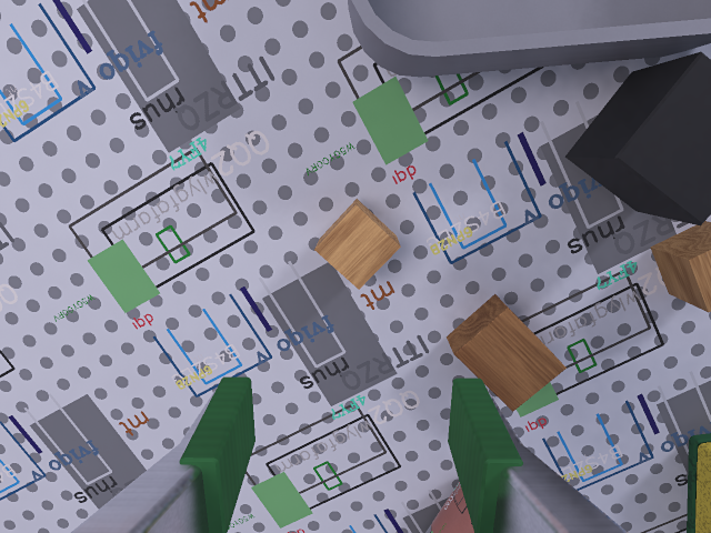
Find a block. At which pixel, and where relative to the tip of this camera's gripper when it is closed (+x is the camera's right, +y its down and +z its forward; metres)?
(358, 244), offset (0.002, -0.045, 0.088)

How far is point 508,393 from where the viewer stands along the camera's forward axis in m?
0.224

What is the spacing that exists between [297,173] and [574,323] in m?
0.162

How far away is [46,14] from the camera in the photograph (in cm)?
20.5

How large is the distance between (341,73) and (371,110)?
0.021 meters

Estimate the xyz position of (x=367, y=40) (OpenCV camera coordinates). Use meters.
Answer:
(0.005, -0.090, 0.181)

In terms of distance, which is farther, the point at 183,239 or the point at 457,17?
the point at 183,239

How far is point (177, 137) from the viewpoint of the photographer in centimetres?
21.7

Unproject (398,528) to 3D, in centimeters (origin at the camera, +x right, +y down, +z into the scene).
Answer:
(2.5, 15.6, 27.1)

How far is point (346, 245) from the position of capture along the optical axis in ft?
0.660

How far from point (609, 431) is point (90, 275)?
0.957 feet

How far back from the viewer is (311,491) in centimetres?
26.5

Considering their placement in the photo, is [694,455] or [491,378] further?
[694,455]

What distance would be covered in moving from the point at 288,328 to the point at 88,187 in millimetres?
121

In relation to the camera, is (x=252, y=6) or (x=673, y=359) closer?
(x=252, y=6)

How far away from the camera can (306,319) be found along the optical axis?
23.9 centimetres

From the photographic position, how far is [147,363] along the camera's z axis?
0.810 feet

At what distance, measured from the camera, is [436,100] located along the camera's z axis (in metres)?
0.211
